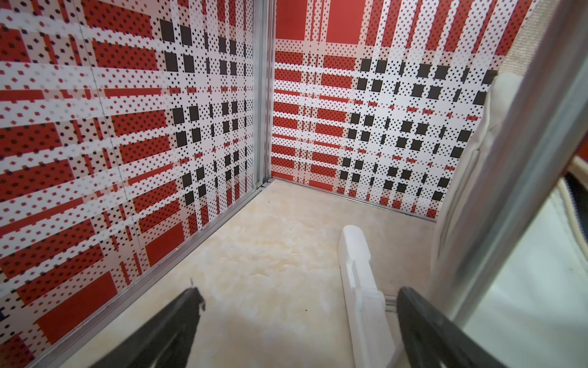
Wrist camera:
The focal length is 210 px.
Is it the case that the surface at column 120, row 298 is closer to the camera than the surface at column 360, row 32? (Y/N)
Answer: Y
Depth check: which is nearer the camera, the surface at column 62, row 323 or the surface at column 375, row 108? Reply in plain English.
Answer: It looks like the surface at column 62, row 323 is nearer.
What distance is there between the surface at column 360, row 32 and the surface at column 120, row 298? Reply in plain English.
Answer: About 584 millimetres.
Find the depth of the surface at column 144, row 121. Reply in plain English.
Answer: 273 millimetres from the camera.
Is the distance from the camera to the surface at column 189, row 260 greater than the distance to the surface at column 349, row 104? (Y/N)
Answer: N
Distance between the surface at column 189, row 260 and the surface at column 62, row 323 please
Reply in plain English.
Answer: Looks like 139 millimetres.
